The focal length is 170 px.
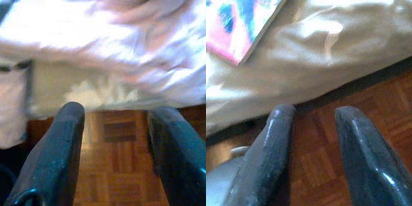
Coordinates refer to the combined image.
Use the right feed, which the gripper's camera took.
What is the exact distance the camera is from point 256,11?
21.8 cm

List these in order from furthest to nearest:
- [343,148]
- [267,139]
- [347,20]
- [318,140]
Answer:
1. [318,140]
2. [347,20]
3. [343,148]
4. [267,139]

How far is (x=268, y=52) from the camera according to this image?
0.770ft

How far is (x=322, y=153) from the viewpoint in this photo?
732 millimetres

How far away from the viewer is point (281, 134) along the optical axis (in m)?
0.07

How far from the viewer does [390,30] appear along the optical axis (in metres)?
0.27

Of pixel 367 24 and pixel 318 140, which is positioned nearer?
pixel 367 24

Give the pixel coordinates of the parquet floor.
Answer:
[397,129]

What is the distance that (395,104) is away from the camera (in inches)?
29.26

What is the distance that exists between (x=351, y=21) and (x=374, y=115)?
55.6cm

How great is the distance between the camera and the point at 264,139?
6.4 cm

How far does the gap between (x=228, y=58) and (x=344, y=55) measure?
169 millimetres

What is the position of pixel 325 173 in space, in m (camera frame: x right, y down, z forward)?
(0.071, 0.310, 0.742)

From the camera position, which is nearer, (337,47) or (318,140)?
(337,47)

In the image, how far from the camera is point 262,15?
0.718 ft

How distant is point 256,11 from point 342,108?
19.5cm

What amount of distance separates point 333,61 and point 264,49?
10.6cm

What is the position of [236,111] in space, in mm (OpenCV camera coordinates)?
(-114, 14, 268)
